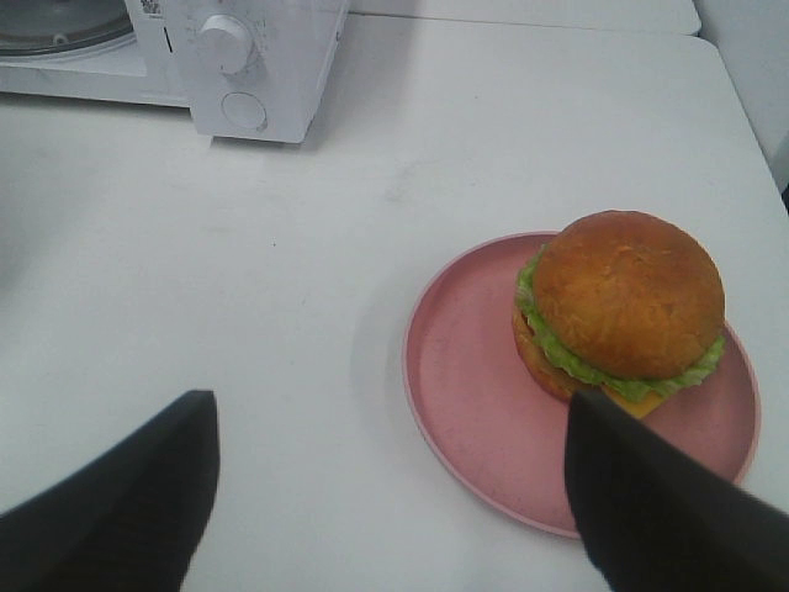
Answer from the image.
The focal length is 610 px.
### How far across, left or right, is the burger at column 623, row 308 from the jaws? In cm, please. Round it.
Right: 11 cm

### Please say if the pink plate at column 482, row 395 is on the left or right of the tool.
Right

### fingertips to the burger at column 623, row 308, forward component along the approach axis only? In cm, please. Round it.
~17 cm

